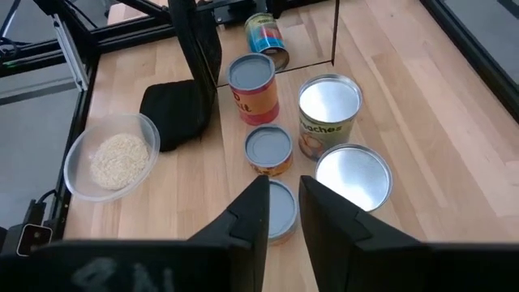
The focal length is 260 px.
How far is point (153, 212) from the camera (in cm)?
40.6
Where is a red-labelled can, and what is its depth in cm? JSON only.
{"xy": [251, 71], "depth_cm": 34.8}
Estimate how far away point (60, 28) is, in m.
0.537
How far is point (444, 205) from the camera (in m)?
0.348
